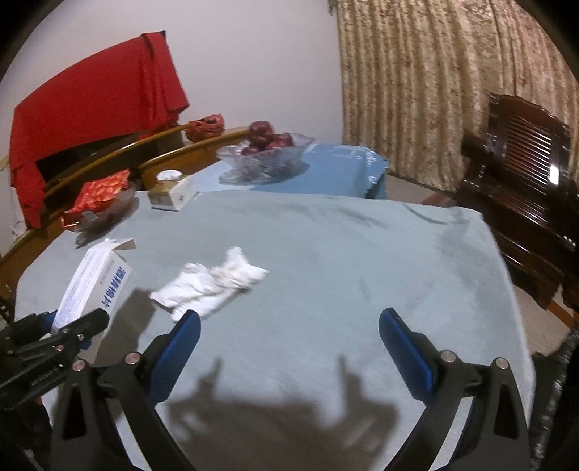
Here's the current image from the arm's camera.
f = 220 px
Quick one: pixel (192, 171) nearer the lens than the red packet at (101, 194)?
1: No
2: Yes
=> 1
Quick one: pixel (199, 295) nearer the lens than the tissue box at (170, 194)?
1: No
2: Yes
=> 2
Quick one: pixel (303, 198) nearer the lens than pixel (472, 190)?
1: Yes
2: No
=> 1
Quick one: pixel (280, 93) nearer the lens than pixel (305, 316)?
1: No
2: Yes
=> 1
